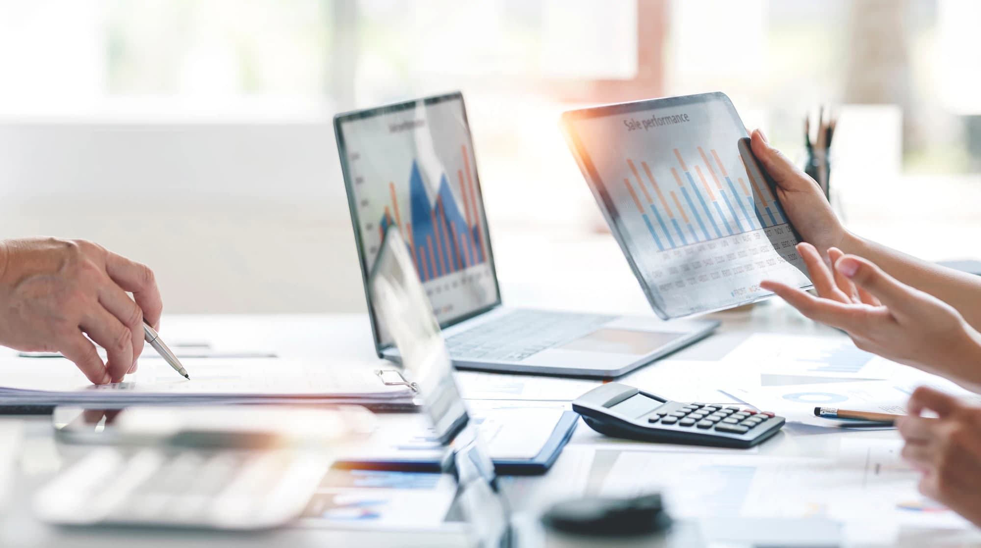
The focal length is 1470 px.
### What's larger, the laptop at column 460, row 254 or the black calculator?
The laptop

### The laptop at column 460, row 254 or the tablet at column 685, row 200, farther from camera?
The laptop

### distance from camera to the laptop keyboard? Measure in metres. Roughly is fine.
1.3 m

